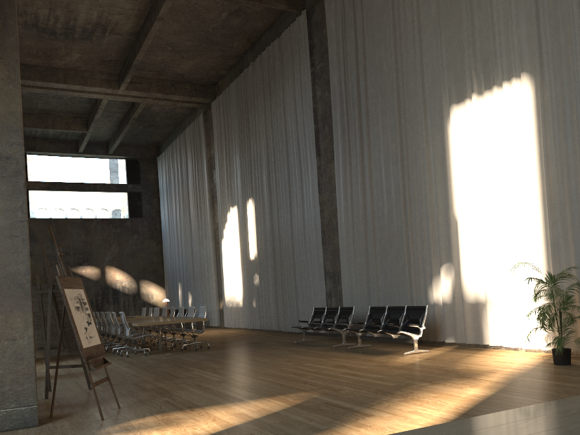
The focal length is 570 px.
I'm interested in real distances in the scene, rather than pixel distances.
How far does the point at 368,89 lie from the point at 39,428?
10070mm

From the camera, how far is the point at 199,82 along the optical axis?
22328 millimetres

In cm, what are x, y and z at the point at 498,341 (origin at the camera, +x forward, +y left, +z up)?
(959, -357, -211)

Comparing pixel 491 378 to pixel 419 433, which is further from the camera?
pixel 491 378

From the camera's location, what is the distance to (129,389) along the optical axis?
308 inches

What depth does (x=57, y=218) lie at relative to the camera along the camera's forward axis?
28.3 metres

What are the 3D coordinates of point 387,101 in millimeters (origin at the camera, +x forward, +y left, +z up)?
(12509, -2070, 2453)

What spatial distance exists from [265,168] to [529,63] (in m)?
9.96

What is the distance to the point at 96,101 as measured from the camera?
76.3 feet

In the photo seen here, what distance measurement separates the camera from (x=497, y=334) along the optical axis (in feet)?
31.5

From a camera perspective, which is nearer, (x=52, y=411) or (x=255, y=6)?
(x=52, y=411)

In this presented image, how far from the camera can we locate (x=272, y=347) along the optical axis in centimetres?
1273

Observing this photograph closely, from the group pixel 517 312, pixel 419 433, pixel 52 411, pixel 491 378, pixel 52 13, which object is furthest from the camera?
pixel 52 13

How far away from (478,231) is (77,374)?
297 inches

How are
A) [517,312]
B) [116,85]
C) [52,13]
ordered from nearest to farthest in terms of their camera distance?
[517,312], [52,13], [116,85]

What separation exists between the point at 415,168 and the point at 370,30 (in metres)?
3.51

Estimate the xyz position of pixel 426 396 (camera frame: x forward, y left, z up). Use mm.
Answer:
(5944, -1461, -1917)

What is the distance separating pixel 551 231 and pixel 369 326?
4165 mm

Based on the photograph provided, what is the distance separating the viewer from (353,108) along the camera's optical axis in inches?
540

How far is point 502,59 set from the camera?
969 centimetres

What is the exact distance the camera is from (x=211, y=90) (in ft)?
74.2

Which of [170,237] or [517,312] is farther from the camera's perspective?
[170,237]

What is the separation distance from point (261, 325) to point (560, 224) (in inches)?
457
